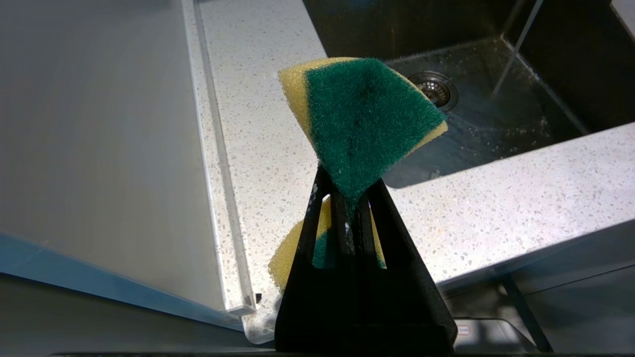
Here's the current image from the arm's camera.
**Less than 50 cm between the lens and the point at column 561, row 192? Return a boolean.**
True

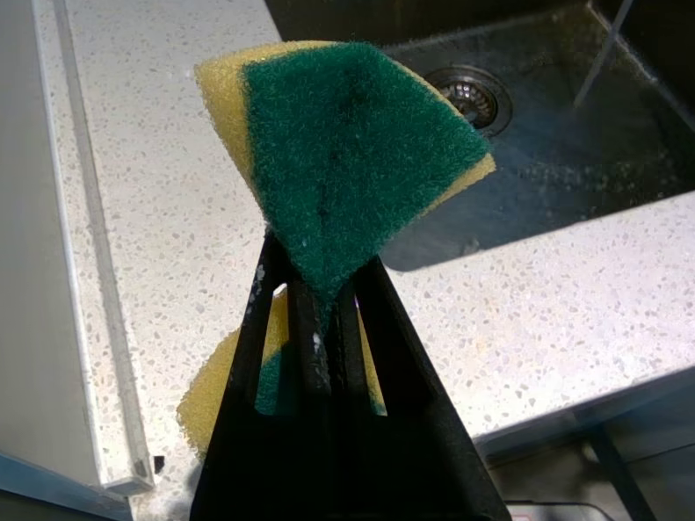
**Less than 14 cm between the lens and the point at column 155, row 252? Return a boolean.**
False

